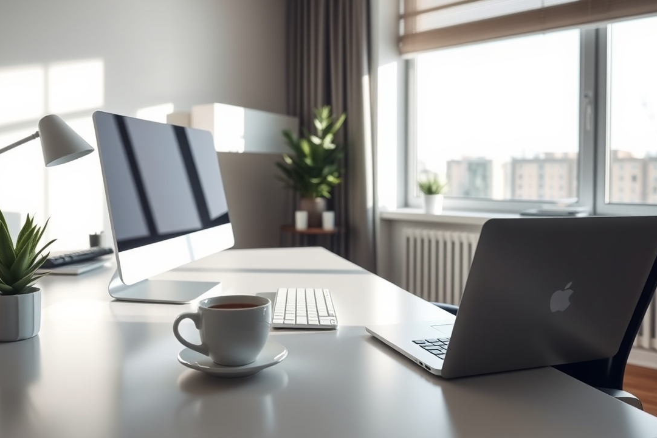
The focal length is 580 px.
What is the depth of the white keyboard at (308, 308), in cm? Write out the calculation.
Opposite edges: (273, 308), (335, 310)
True span: about 12.2 cm
Span in pixels = sqrt((335 - 273)^2 + (310 - 308)^2) = 62 px
Distance = focal length * true span / span in pixels = 580 * 12.2 / 62 = 114.1 cm
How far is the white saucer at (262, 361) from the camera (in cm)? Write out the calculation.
Opposite edges: (180, 363), (287, 354)
True span: about 14.9 cm
Span in pixels = sqrt((287 - 180)^2 + (363 - 354)^2) = 107 px
Distance = focal length * true span / span in pixels = 580 * 14.9 / 107 = 80.8 cm
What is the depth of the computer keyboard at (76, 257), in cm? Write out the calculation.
Opposite edges: (41, 265), (112, 250)
True span: about 21.5 cm
Span in pixels = sqrt((112 - 41)^2 + (265 - 250)^2) = 73 px
Distance = focal length * true span / span in pixels = 580 * 21.5 / 73 = 170.8 cm
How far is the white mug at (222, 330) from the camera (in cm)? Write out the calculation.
Opposite edges: (172, 328), (270, 328)
True span: about 13.2 cm
Span in pixels = 270 - 172 = 98 px
Distance = focal length * true span / span in pixels = 580 * 13.2 / 98 = 78.1 cm
